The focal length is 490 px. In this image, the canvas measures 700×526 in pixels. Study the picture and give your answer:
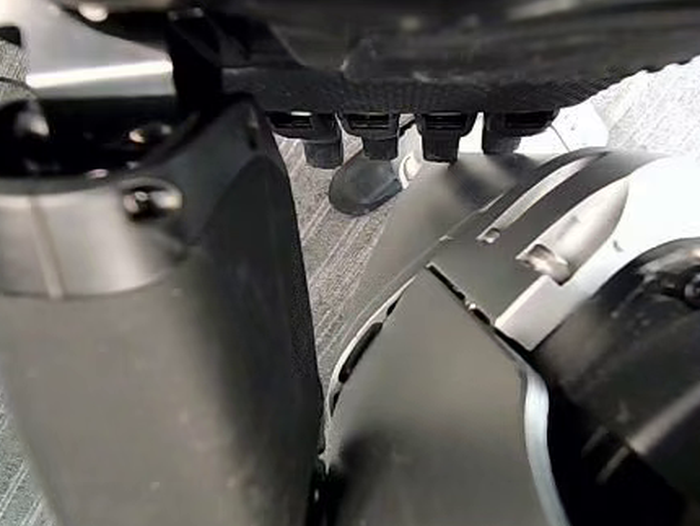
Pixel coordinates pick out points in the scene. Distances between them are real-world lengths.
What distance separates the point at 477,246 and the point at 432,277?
1.3 centimetres

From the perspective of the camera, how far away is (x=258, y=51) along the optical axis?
2.68 inches

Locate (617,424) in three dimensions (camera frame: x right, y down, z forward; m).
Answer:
(0.046, 0.028, 0.081)

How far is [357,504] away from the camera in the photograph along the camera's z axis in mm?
74

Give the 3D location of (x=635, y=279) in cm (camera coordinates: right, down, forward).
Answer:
(5.7, 0.3, 9.3)

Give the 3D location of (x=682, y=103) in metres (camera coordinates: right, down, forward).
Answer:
(0.397, -0.190, 0.545)

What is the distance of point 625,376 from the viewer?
0.08 metres

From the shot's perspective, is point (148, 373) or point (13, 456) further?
point (13, 456)

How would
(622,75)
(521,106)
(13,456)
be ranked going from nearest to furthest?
(622,75)
(521,106)
(13,456)

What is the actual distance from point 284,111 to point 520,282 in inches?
2.35

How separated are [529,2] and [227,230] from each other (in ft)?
0.12

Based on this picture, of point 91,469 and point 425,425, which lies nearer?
point 91,469

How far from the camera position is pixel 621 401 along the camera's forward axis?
82 mm

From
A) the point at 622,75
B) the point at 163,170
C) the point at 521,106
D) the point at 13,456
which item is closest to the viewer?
the point at 163,170

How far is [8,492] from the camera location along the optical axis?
32.51 inches

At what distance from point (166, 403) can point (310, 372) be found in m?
0.02

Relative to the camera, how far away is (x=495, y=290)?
0.308 feet

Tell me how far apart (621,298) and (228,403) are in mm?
75

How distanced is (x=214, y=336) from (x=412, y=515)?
3.8 centimetres

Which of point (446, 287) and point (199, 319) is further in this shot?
point (446, 287)

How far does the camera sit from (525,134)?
0.14 m

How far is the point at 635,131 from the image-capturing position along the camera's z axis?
560 millimetres

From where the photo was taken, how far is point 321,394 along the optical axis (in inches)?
3.08
